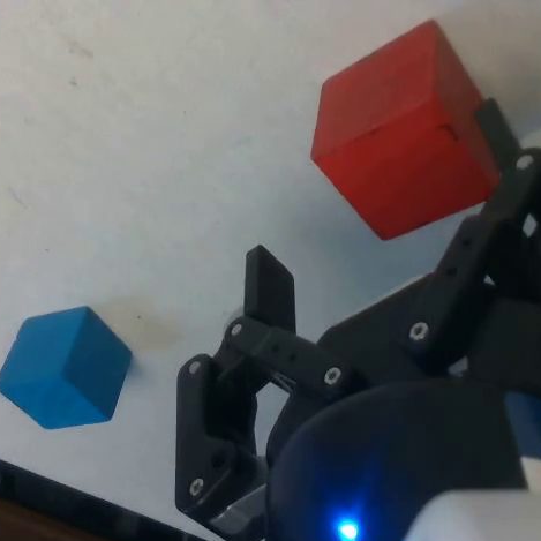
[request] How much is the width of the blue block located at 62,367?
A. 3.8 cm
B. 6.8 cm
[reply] B
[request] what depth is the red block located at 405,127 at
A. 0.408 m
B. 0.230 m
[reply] B
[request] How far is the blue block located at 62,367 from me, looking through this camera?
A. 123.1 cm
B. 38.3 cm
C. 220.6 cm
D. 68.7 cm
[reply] B
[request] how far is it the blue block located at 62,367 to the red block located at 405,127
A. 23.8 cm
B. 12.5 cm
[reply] A
